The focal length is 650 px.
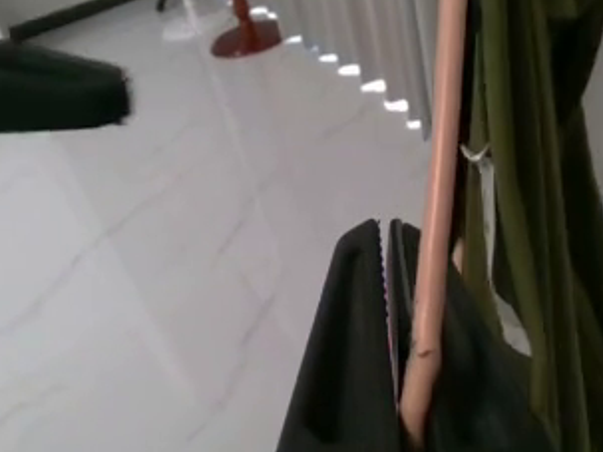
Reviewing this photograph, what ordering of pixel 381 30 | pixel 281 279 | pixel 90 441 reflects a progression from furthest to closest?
pixel 381 30 → pixel 281 279 → pixel 90 441

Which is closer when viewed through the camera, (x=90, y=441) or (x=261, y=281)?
(x=90, y=441)

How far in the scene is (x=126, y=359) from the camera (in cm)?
164.0

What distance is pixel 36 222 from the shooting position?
231.3 centimetres

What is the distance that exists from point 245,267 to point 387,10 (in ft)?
3.434

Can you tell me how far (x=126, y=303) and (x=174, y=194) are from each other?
21.40 inches

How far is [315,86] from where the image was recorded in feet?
8.849

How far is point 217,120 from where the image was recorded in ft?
8.676

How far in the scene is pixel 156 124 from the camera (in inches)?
108.75

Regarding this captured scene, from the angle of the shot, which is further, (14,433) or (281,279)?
(281,279)

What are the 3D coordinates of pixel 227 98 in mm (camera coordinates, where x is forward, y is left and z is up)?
(2811, 308, 541)

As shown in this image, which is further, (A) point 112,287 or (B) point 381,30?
(B) point 381,30

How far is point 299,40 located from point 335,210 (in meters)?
1.469

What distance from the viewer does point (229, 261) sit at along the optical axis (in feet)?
6.139

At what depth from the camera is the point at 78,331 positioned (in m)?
1.765

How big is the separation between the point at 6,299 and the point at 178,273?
54.4 centimetres

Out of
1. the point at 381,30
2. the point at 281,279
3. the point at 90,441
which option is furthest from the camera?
the point at 381,30

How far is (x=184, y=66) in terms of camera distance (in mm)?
3249

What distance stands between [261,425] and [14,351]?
0.799 meters

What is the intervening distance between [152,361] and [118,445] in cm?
24.5

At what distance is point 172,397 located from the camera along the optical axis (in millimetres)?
1496

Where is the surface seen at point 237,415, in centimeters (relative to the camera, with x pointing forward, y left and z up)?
(141.2, 13.8, -41.8)

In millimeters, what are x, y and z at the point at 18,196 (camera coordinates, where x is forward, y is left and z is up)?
(2503, 1067, 110)
